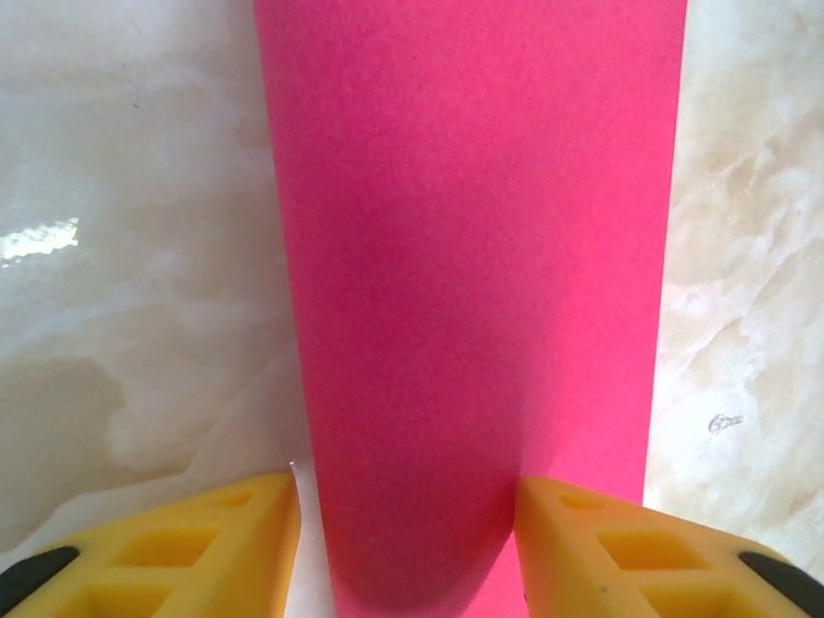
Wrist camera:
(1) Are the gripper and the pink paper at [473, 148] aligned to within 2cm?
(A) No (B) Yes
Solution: A
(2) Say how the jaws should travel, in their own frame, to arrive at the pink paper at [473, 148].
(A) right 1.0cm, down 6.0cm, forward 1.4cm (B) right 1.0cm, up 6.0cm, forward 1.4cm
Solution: B
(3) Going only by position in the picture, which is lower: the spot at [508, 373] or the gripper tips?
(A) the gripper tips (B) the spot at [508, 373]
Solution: A
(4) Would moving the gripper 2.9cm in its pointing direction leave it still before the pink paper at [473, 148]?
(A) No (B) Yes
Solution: A
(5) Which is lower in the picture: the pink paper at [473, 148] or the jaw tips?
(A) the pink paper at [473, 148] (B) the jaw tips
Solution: B
